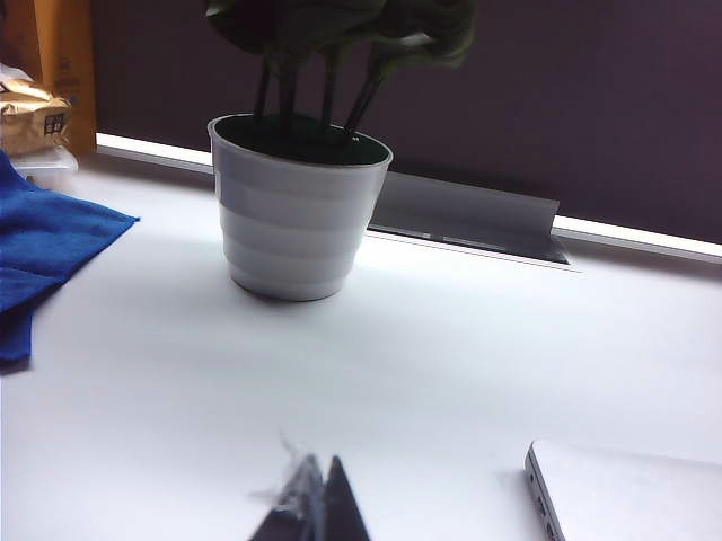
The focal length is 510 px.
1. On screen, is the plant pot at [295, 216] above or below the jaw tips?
The plant pot at [295, 216] appears above the jaw tips in the shot.
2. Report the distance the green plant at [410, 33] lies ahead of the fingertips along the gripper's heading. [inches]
12.0 inches along the approach axis.
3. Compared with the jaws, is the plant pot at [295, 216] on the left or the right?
I'd say left.
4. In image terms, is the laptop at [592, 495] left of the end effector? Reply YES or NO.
NO.
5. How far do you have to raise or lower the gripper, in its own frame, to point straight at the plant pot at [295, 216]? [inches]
In gripper coordinates, the vertical correction needed to align with the plant pot at [295, 216] is 2.9 inches down.
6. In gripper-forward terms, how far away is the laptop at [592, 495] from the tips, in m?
Still 0.130 metres.
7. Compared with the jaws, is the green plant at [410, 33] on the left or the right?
Easy: right.
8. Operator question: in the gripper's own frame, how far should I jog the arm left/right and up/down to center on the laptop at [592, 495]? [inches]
The sideways and vertical offset from the gripper's axis to the laptop at [592, 495] is 5.2 inches to the right and 6.8 inches down.
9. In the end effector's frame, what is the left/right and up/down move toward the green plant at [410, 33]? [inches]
The gripper should go 1.3 inches to the right and 2.1 inches up.
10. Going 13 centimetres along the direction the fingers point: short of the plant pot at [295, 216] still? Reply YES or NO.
YES.
